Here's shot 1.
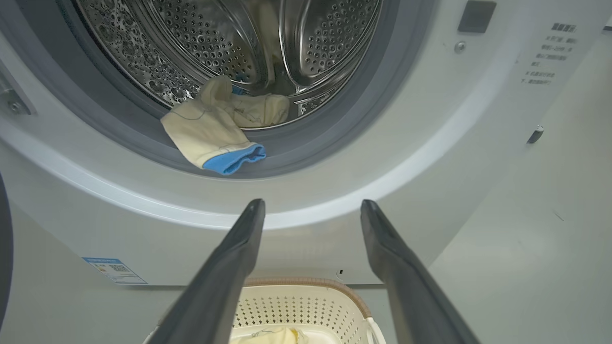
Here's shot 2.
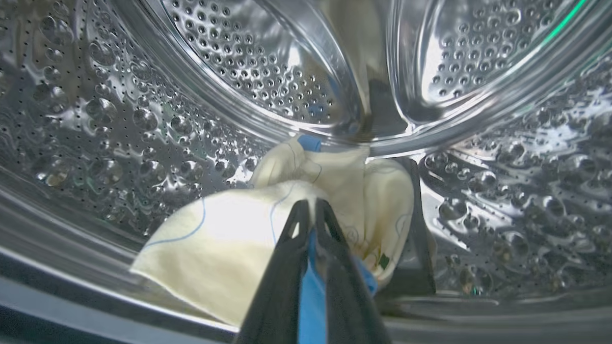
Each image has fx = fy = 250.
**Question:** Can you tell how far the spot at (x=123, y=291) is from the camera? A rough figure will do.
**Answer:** 0.13 m

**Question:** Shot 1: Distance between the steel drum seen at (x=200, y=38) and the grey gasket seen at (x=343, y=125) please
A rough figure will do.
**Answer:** 0.44 m

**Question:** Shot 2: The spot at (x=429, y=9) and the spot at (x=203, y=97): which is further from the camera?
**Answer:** the spot at (x=203, y=97)

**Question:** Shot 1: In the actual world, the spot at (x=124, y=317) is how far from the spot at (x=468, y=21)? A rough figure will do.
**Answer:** 0.65 m

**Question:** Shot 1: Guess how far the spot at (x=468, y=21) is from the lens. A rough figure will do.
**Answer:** 0.18 m

